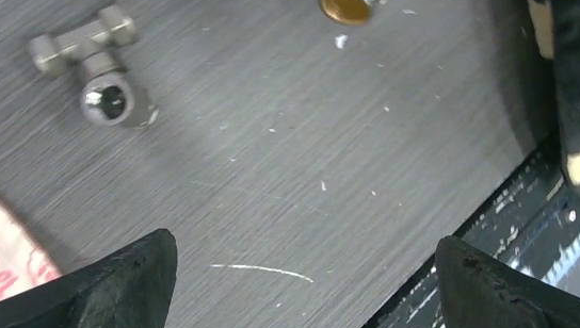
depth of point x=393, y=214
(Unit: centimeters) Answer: 36.8
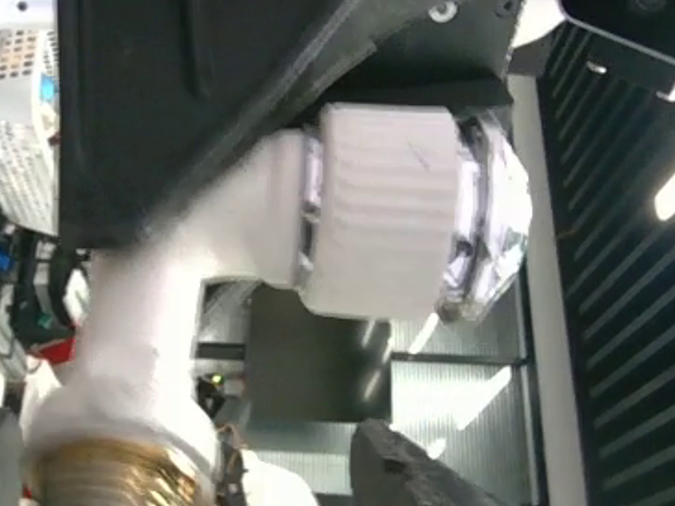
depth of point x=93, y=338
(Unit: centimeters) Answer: 11.1
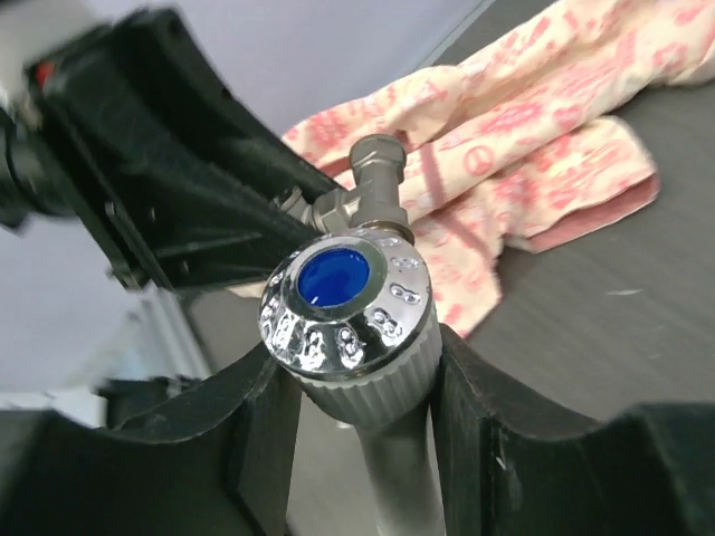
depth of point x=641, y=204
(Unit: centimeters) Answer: 42.6
